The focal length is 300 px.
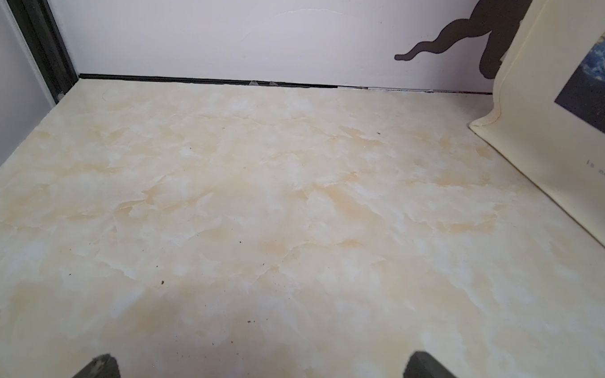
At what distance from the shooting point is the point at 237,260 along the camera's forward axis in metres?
0.20

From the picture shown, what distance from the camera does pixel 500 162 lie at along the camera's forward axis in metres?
0.33

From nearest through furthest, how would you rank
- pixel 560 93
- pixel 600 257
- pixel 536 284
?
pixel 536 284
pixel 600 257
pixel 560 93

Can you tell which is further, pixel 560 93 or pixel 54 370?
pixel 560 93

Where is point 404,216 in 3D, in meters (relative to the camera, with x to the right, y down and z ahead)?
(0.080, 0.021, 0.258)

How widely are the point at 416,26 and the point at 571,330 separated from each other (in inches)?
13.58

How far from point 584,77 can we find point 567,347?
0.622 ft

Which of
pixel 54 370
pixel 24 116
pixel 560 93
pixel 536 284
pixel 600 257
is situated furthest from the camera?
pixel 24 116

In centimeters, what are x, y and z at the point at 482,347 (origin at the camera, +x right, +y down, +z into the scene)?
(10.3, 8.8, 19.0)

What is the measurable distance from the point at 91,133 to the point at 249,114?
0.529 ft

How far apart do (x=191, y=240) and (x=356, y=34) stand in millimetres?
333

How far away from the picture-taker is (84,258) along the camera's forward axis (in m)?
0.18

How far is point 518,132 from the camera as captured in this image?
330mm

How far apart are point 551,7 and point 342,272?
26.7 centimetres

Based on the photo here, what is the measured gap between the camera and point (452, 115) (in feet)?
1.27

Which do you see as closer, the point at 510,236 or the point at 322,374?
the point at 322,374

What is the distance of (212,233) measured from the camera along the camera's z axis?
0.21 metres

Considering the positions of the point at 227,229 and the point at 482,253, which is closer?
the point at 227,229

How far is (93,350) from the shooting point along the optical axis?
144 millimetres

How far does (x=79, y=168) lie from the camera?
233mm

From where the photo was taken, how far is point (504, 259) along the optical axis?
0.795 ft

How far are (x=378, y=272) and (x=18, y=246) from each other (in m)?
0.25

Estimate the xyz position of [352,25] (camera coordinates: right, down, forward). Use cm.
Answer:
(5.9, -19.3, 40.2)
